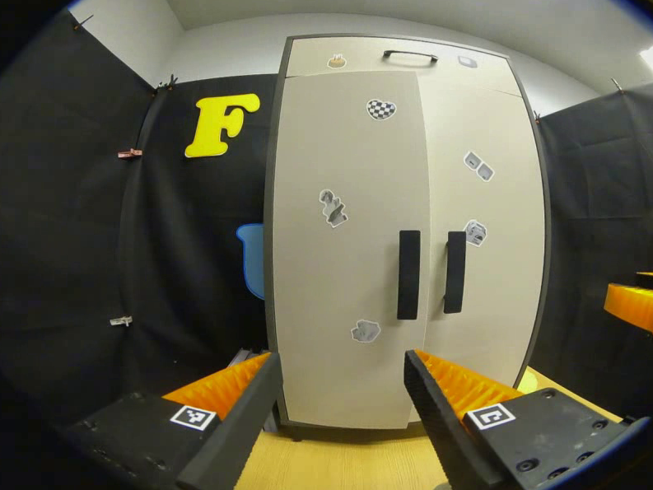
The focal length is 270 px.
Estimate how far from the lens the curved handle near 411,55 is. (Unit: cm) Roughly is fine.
Approx. 41 cm.
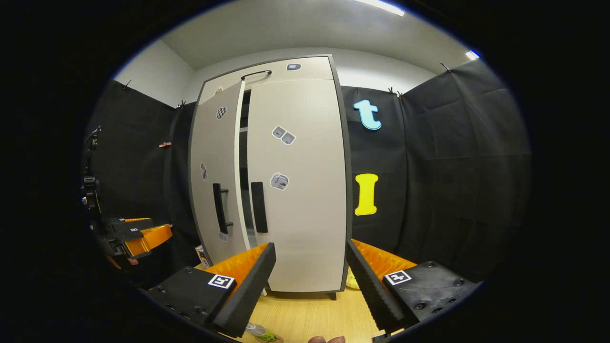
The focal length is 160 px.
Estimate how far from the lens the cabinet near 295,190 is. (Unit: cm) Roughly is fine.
Approx. 37 cm.
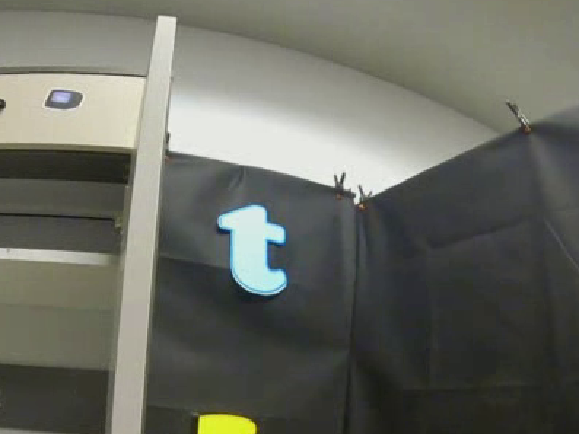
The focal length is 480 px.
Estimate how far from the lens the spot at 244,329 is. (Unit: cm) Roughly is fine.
Approx. 114 cm.
